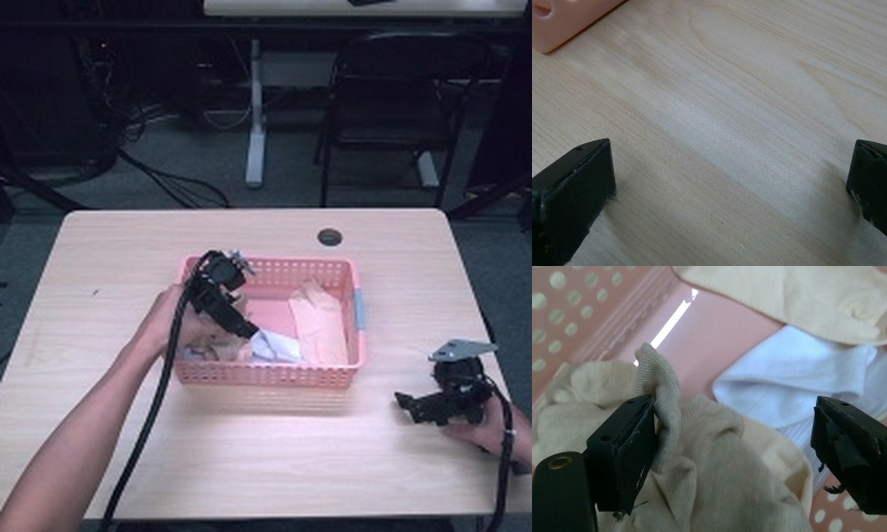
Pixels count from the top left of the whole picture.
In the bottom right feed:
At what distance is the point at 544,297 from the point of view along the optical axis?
0.412 ft

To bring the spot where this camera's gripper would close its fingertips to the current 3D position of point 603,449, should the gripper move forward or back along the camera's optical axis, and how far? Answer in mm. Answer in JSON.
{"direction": "back", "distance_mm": 47}

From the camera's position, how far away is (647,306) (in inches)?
7.09

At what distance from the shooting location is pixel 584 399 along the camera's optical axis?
0.484 ft

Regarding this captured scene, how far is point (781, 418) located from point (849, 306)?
108mm

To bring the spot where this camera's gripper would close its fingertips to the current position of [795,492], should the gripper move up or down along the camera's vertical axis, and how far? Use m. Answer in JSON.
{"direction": "down", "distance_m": 0.047}

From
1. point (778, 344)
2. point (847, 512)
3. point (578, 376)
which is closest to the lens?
point (847, 512)

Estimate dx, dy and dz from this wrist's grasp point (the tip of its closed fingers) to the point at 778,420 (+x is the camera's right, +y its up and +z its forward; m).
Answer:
(0.032, -0.007, 0.039)

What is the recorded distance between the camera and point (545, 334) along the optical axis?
140 mm

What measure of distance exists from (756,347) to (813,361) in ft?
0.134

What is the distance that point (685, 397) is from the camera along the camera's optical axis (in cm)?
17.1

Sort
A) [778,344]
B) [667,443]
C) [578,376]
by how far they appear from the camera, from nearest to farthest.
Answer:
[667,443]
[578,376]
[778,344]

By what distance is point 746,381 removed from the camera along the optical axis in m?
0.162

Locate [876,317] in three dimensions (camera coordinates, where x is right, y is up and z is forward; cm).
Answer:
(12.6, 6.1, 17.8)

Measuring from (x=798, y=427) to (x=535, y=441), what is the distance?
6.54 inches

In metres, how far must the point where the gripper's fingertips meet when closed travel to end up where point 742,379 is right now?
0.051

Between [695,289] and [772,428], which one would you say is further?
[695,289]

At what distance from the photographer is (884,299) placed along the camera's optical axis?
0.590ft

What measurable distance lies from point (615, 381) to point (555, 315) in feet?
0.162

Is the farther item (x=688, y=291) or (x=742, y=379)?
(x=688, y=291)

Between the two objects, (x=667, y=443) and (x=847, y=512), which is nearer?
(x=667, y=443)

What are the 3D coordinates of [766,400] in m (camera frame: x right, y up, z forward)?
(0.037, -0.001, 0.156)

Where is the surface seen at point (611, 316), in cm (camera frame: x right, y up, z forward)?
(-7.1, 6.0, 17.3)

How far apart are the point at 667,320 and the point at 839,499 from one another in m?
0.165

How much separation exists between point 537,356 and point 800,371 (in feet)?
0.539

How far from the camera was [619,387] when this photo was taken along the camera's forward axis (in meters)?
0.147

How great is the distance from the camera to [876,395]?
0.513 feet
